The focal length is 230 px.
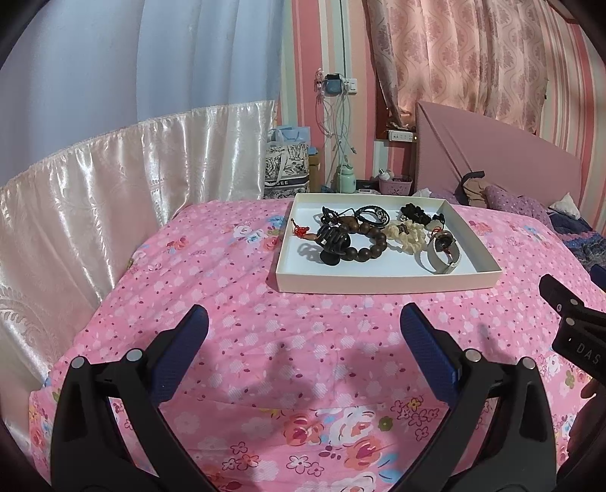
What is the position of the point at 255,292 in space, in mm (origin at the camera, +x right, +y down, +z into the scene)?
(-62, 67, 298)

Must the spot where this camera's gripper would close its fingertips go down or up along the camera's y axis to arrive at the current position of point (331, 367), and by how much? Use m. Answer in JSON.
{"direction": "down", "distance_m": 0.092}

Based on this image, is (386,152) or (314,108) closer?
(314,108)

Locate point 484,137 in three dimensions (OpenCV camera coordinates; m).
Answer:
(1.129, -0.648, 1.016)

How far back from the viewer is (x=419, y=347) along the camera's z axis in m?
0.084

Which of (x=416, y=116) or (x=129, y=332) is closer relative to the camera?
(x=129, y=332)

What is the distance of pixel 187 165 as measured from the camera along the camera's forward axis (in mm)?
482

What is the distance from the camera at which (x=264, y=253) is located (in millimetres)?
360

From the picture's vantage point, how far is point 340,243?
33.1 cm

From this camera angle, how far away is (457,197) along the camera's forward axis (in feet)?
3.768

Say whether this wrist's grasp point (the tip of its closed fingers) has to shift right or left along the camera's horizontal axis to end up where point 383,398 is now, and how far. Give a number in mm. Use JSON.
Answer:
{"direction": "right", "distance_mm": 77}

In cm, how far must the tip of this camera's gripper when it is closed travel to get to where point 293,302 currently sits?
16.4

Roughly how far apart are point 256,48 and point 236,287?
0.768 m

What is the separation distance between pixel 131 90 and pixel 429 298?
1.848ft

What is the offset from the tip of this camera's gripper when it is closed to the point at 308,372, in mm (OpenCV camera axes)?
(6, 95, 77)

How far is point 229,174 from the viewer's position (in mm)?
736

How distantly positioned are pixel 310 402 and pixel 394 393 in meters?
0.081

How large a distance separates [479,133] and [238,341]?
159.3 cm

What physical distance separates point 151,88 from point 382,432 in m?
0.609

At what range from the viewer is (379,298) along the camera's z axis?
284 millimetres

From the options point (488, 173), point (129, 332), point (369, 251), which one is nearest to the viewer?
point (129, 332)

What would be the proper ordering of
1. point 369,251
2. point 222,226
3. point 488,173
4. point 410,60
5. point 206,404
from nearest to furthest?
1. point 206,404
2. point 369,251
3. point 222,226
4. point 410,60
5. point 488,173

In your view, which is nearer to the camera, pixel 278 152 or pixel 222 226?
pixel 222 226

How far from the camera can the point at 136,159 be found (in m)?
0.314

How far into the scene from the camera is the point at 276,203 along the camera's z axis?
51.1cm

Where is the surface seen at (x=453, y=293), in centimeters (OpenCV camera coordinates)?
(21.3, 7.3, 27.6)

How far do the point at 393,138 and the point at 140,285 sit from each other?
1.338 metres
